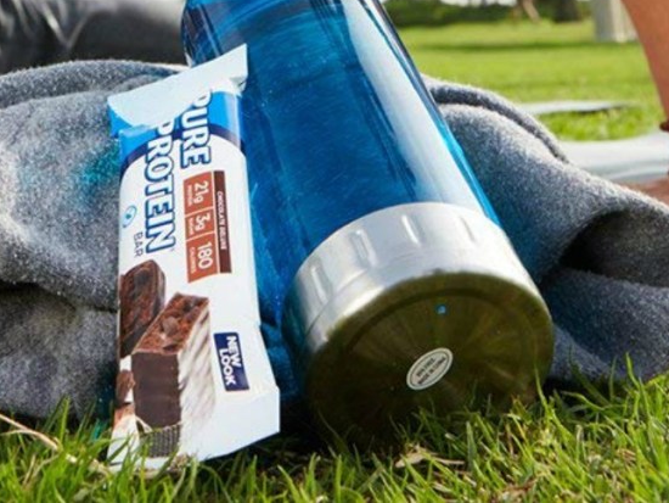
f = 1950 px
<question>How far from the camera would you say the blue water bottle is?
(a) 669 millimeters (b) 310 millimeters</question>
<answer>(a)</answer>
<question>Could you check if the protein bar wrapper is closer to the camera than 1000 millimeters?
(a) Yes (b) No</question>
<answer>(a)</answer>
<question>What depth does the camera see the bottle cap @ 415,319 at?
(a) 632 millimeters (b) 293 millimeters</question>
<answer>(a)</answer>
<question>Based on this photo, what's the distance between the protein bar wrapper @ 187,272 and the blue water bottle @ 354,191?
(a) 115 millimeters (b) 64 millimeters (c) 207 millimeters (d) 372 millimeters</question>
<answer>(b)</answer>
